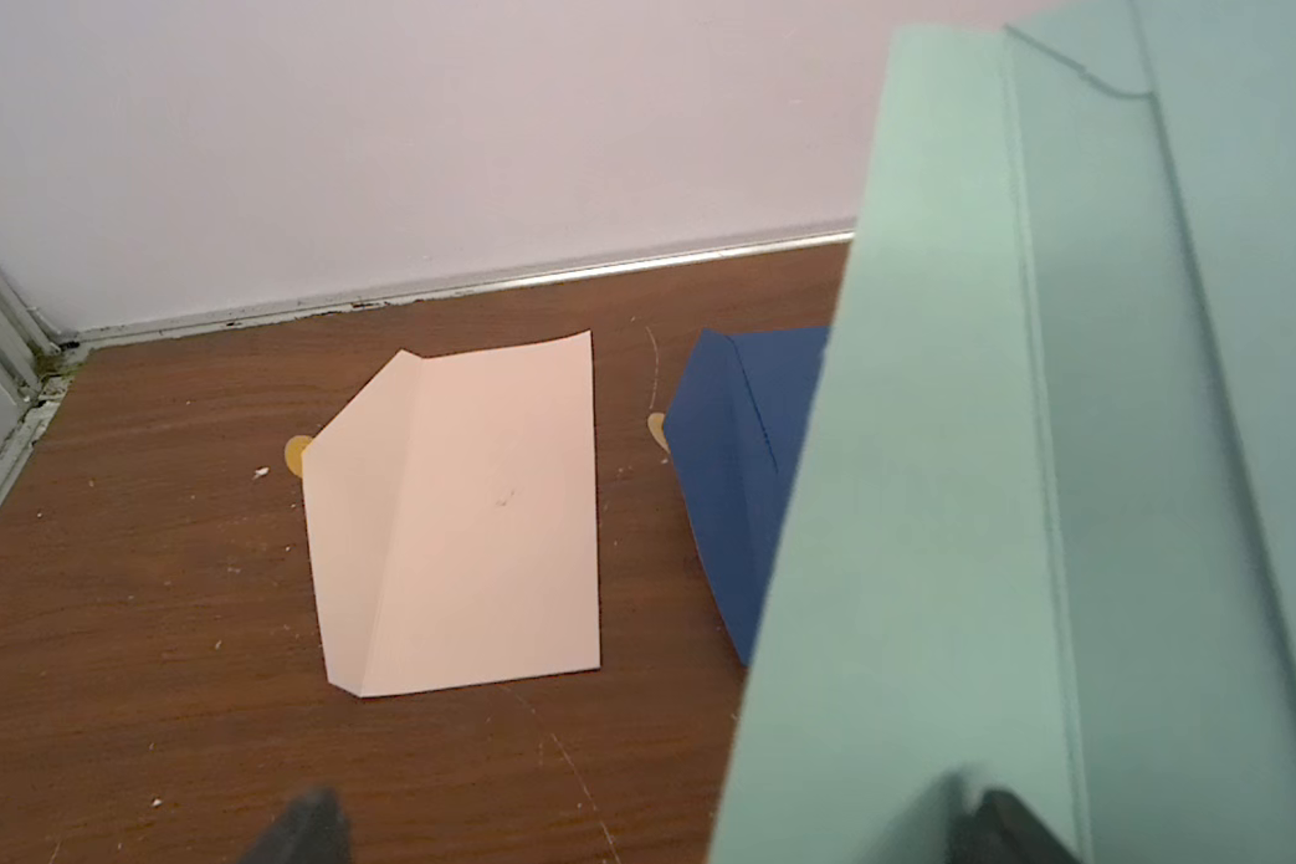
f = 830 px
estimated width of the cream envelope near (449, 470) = 14.7cm
